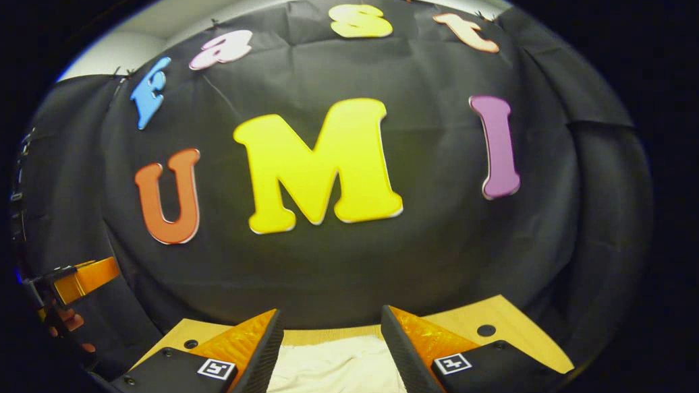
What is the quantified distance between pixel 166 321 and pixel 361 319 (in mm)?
771

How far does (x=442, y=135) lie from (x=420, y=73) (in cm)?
21.6

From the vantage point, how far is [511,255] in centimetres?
49.9

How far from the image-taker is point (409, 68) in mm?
485

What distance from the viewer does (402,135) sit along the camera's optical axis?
482 mm

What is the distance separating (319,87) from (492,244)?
660mm

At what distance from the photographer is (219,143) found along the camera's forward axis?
473mm

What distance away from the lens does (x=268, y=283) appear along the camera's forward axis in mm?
483

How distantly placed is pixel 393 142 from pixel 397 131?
3.5 cm

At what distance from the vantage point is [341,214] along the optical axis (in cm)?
48.0

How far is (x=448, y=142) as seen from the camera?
0.483m

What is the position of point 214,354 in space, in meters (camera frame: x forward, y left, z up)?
(0.059, 0.062, -0.083)

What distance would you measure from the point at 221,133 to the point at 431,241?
620 millimetres

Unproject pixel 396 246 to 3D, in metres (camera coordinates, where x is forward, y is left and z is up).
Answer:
(0.487, -0.112, -0.131)

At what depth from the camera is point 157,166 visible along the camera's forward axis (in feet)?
1.502

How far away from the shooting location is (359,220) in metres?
0.482

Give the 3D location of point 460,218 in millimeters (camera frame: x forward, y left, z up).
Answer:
(488, -280, -53)

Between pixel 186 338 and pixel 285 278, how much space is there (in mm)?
447
